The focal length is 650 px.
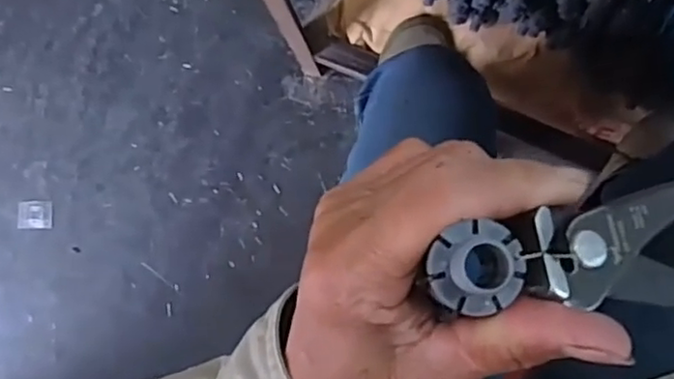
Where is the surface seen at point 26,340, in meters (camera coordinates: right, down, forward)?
(-0.507, 0.247, 1.059)

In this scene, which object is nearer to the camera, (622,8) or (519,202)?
(519,202)

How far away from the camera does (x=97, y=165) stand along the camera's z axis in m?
1.05

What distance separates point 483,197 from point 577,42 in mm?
671

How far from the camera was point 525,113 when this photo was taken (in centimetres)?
90.0

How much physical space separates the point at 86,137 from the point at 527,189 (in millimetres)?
993

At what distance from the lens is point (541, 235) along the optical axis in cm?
17.0

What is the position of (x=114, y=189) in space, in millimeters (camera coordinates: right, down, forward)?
(-360, -1, 1049)

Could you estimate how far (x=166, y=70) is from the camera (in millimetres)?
1045

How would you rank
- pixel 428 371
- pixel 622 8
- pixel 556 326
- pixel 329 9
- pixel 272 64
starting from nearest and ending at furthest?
pixel 556 326, pixel 428 371, pixel 622 8, pixel 329 9, pixel 272 64

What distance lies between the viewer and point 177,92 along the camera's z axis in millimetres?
1043

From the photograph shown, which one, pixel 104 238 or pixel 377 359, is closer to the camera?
pixel 377 359

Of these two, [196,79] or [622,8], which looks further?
[196,79]

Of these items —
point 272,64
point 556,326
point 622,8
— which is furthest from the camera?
point 272,64

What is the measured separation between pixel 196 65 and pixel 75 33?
0.21 meters

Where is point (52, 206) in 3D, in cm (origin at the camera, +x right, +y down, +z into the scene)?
(-46.3, 2.8, 105.6)

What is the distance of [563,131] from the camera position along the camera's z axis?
900 millimetres

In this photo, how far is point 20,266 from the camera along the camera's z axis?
1.06 m

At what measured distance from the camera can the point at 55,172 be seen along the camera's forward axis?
105.2 cm

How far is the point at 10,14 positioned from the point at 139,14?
22.2 centimetres

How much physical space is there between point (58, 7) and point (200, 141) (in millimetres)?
329

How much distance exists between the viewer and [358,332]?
18.2 cm

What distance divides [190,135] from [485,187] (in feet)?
3.03
